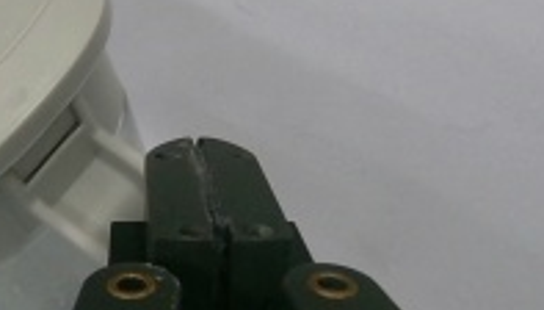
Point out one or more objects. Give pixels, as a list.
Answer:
- thin handle (98, 192)

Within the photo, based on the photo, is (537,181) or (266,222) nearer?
(266,222)

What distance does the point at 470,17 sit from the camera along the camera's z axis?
9.81 inches

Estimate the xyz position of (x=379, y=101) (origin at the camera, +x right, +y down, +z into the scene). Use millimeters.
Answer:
(38, -20, 231)

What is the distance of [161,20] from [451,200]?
0.134m

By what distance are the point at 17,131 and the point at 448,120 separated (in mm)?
165

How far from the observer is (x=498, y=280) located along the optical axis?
19.8cm

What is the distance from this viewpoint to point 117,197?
0.112 m

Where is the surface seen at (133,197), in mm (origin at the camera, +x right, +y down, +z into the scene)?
(-27, 8, 113)

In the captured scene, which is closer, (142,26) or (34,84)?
(34,84)

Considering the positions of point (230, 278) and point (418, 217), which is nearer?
point (230, 278)

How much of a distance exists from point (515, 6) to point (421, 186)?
0.288 ft

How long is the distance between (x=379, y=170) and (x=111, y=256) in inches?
5.75

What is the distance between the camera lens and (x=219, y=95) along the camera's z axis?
0.768ft

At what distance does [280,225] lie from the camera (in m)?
0.084

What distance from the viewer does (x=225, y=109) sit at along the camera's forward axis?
23.1 cm

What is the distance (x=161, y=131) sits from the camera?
22.6 cm

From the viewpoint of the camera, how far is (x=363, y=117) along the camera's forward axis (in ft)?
0.748
